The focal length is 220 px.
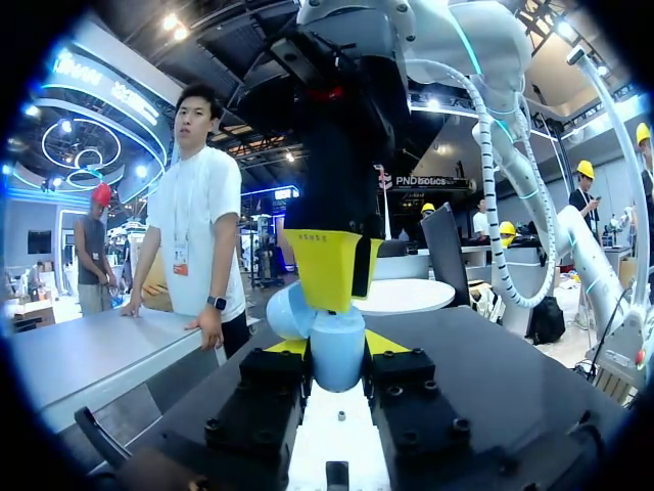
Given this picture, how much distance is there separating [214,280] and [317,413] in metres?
0.520

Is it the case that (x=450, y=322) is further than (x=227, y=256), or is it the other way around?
(x=227, y=256)

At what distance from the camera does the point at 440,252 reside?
1.193 meters

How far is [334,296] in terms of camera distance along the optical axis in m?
0.092

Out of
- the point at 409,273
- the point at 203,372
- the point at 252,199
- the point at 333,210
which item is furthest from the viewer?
the point at 252,199

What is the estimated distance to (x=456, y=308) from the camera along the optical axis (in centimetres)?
65.6

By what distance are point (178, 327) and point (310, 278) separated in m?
0.690

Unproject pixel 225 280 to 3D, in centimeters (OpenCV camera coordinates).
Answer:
(-34.9, 9.5, 60.5)

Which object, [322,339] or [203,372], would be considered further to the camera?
[203,372]

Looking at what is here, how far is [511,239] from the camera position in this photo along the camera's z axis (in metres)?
1.668

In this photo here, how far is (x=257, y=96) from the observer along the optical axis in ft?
0.320

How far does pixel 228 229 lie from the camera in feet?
2.093

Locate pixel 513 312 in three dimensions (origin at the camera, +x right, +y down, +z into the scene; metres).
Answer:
(1.722, 0.605, 1.508)

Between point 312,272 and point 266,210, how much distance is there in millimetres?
6301

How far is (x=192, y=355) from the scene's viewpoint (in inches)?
18.48

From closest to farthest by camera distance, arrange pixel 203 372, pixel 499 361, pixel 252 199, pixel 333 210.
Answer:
pixel 333 210 → pixel 499 361 → pixel 203 372 → pixel 252 199

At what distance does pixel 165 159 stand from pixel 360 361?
4643mm

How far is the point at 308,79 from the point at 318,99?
0.012m

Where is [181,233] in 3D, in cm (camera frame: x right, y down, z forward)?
(-55.4, -5.9, 62.0)

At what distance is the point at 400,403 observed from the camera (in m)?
0.059

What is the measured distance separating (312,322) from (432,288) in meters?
1.129

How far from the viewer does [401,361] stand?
79 mm

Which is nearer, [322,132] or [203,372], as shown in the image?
[322,132]
